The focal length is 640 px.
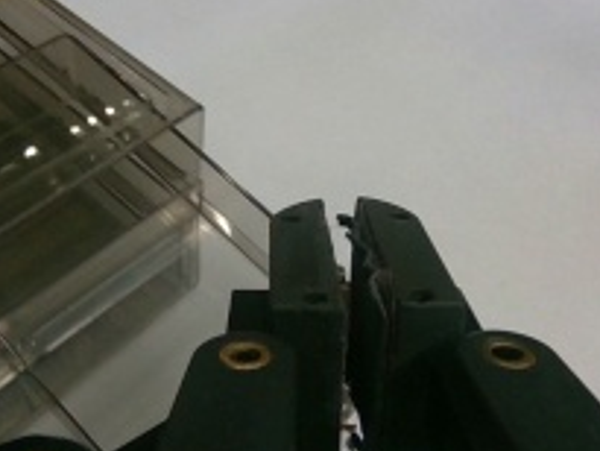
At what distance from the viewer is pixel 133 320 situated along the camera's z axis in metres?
0.25

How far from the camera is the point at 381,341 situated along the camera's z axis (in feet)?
0.27

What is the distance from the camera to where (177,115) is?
18.7 centimetres

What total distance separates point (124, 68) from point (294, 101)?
0.16m

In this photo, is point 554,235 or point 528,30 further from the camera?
point 528,30

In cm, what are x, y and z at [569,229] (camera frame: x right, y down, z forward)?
(13.5, 0.2, 32.4)

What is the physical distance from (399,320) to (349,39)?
0.33 meters

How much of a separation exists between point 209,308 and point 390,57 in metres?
0.20

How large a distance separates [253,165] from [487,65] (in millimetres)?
170

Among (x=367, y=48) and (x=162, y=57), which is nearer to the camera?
(x=162, y=57)

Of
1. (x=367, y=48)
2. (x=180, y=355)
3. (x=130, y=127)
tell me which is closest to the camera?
(x=130, y=127)

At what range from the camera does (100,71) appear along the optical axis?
7.87 inches

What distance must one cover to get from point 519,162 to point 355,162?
0.09 meters

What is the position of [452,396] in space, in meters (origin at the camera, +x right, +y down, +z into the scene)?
(0.017, 0.020, 0.073)

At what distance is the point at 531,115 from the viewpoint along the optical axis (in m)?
0.37

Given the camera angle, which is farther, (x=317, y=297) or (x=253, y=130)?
(x=253, y=130)

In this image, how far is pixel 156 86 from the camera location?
0.19 meters

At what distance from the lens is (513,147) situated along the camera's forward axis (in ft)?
1.16

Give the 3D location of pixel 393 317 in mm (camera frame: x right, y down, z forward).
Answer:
(12, 12, 80)

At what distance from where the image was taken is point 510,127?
0.36m

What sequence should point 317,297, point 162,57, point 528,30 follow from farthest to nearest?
1. point 528,30
2. point 162,57
3. point 317,297

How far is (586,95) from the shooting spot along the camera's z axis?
1.280 feet

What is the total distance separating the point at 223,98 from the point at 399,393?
0.930ft
